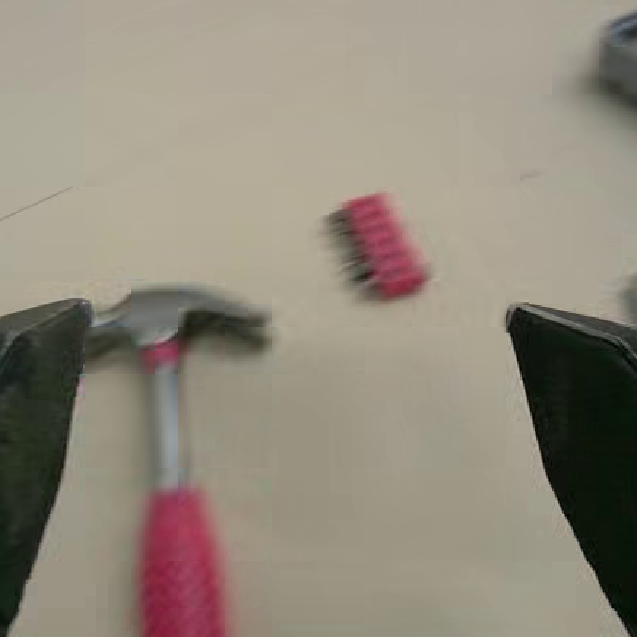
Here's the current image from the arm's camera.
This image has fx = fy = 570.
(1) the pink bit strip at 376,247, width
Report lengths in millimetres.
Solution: approx. 28 millimetres
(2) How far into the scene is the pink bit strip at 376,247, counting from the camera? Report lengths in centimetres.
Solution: approx. 22.1 centimetres
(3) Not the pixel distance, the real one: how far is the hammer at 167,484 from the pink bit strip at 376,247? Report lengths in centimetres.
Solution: approx. 11.9 centimetres
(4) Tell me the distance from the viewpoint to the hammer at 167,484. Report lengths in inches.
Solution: approx. 6.7 inches
